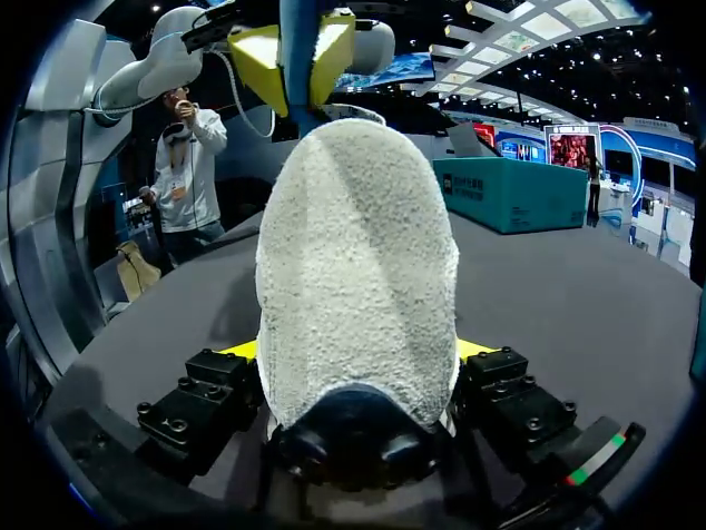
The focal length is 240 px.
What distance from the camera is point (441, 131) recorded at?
2.31 meters

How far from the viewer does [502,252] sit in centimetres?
29.9

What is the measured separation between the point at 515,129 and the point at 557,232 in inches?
250.00

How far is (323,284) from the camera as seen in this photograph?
6.2 centimetres

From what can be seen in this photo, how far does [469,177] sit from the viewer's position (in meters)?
0.46

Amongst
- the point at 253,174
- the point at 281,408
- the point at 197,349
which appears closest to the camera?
the point at 281,408

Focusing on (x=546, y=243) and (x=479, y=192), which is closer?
(x=546, y=243)

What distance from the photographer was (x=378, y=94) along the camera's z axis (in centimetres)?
215.3

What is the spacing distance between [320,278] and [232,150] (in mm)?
2837

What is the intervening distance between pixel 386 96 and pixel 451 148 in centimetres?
97.5

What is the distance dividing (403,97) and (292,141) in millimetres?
1381

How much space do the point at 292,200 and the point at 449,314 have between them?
0.06 metres

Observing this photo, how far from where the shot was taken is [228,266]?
13.48 inches

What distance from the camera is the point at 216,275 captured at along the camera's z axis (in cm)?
31.1

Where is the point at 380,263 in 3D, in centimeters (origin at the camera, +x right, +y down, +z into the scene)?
(0.7, 0.0, 6.0)

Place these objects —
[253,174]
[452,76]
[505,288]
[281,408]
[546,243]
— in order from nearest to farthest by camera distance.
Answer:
[281,408]
[505,288]
[546,243]
[253,174]
[452,76]

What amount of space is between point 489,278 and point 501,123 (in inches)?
254.82

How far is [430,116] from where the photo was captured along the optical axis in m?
2.24

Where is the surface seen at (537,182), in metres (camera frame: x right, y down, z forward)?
(0.348, -0.152, 0.325)

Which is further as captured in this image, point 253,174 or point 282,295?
point 253,174

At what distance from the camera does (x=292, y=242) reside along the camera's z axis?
63mm

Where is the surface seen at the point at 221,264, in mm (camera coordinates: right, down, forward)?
(-222, 1, 354)

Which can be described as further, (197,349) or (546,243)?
(546,243)
